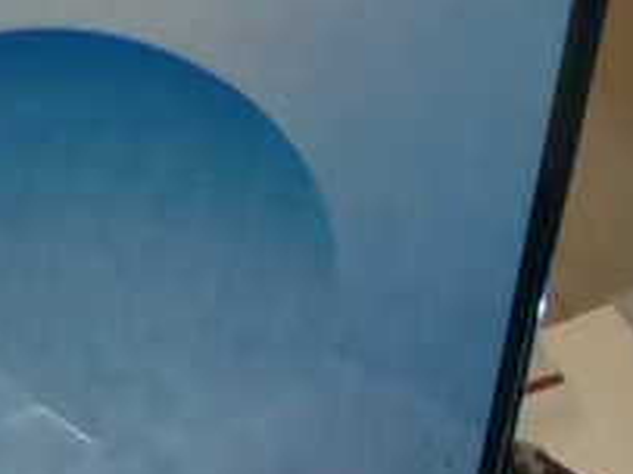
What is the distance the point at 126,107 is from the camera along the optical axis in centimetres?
6.9

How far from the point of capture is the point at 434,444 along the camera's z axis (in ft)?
0.289

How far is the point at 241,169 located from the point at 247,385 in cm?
1.9

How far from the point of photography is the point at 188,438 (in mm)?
83

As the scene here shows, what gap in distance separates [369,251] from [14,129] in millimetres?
28

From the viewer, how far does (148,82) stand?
6.8 centimetres

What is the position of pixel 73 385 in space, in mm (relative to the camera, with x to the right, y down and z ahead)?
(-19, 12, 79)

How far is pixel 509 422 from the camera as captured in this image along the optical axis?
0.292 feet

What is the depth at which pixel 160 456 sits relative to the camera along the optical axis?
0.083 metres

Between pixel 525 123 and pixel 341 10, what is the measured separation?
0.052 feet

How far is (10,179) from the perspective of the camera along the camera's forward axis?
0.070 meters

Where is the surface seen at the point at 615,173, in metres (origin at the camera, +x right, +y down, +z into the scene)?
(0.251, -0.059, 0.960)

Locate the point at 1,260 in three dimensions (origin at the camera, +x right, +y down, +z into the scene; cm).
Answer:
(-2.3, 0.2, 7.3)

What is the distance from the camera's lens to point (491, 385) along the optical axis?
0.086 metres

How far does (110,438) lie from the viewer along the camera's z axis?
82mm

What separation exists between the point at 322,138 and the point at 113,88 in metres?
0.015

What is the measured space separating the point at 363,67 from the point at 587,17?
15mm

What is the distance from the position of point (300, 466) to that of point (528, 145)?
0.031 metres
